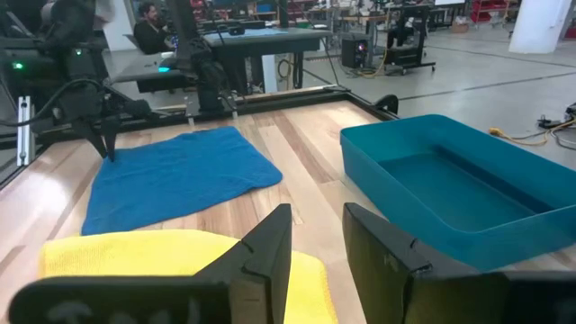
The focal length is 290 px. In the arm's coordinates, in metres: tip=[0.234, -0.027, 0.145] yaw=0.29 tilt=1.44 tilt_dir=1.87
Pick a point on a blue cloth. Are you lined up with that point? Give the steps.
Blue cloth: at (171, 176)
Where the gripper would land if lowered straight down: below the image
Error right in the image ≈ -0.210 m
Error up in the image ≈ 0.331 m
Image right, in the arm's axes = (cos(yaw), sin(yaw)) = (cos(0.29), sin(0.29)) = (0.958, 0.286)
Image up, in the arm's axes = (-sin(yaw), cos(yaw)) = (-0.286, 0.958)
Move = error right × image right + error up × image up = -0.210 × (0.958, 0.286) + 0.331 × (-0.286, 0.958) = (-0.296, 0.257) m
New position = tip + move = (0.234, -0.027) + (-0.296, 0.257) = (-0.062, 0.230) m
Length of the move = √((-0.296)² + 0.257²) = 0.392 m
Lined up (within 0.02 m)? 0.392 ≥ 0.02, so no
